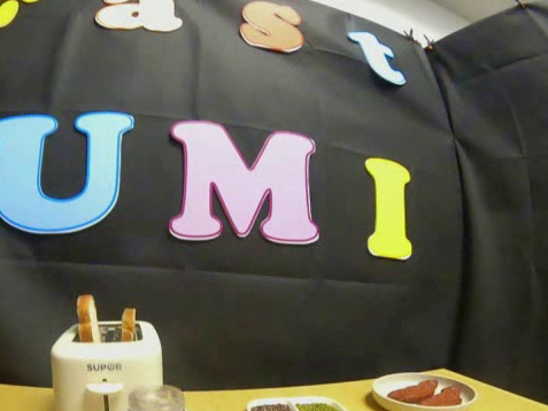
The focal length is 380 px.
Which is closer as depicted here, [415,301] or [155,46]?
[155,46]

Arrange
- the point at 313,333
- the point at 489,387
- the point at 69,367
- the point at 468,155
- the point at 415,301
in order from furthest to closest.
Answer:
1. the point at 468,155
2. the point at 415,301
3. the point at 313,333
4. the point at 489,387
5. the point at 69,367

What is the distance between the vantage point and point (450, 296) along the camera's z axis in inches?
41.01

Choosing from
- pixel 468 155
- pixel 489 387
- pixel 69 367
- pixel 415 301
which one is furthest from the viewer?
pixel 468 155

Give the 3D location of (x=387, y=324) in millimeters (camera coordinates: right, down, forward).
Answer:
(305, 323, 895)

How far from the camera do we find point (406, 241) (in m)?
0.988

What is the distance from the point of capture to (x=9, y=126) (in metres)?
0.633

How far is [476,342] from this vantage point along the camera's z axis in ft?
3.259

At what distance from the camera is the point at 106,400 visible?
27.1cm

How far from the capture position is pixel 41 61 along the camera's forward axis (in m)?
0.704

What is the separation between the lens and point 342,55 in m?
1.114

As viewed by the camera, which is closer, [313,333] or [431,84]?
[313,333]

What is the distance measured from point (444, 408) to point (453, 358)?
2.184 ft

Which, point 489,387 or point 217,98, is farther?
point 217,98

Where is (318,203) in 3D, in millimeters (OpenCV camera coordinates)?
(105, -8, 881)

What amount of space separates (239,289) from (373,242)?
0.387m

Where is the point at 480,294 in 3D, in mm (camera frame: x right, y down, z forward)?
(674, 259, 1042)

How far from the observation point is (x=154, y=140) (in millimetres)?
753

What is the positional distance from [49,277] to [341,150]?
757mm

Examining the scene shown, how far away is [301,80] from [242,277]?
0.627 m

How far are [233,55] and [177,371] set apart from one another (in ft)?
2.865

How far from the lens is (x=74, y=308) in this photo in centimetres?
59.1

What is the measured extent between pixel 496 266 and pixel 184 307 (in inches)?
37.96
